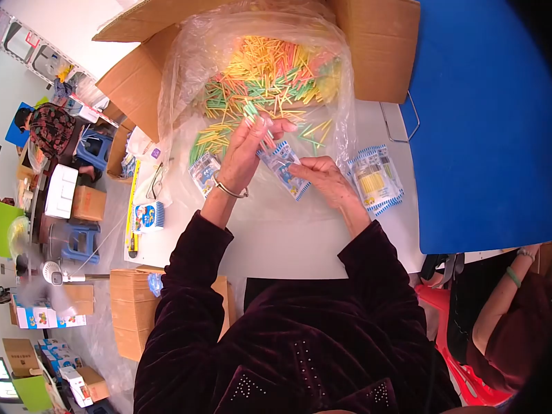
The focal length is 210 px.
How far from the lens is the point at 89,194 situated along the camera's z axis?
1265 mm

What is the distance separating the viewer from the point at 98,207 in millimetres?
1376

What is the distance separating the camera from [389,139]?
0.410 meters

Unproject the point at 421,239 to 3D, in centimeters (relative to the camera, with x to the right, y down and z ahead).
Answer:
(28.8, 6.2, 34.1)

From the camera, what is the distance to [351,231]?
1.133 ft

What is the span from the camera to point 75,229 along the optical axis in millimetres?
1212

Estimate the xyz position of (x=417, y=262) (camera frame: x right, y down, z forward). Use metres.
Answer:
(0.293, 0.112, 0.353)

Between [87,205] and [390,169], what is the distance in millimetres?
1966

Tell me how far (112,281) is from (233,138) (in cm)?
75.4

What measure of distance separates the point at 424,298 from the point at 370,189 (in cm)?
84.7

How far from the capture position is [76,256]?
1.403 metres

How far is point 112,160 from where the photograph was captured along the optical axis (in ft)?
3.110

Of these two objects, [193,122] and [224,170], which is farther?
[193,122]

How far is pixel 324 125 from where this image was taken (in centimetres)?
44.2

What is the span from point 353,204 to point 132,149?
53.0 cm

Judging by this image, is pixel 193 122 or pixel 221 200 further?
pixel 193 122

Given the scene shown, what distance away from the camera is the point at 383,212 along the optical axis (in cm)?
37.5

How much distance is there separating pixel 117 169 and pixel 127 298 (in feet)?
2.724

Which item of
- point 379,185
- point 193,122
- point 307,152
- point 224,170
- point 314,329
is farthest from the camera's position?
point 193,122

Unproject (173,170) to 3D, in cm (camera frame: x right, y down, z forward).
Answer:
(-26.1, -9.6, 49.4)

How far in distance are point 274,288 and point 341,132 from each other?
1.199ft

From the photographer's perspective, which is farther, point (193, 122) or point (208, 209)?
point (193, 122)

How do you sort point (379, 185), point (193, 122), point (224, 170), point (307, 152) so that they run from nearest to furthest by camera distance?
point (224, 170), point (379, 185), point (307, 152), point (193, 122)
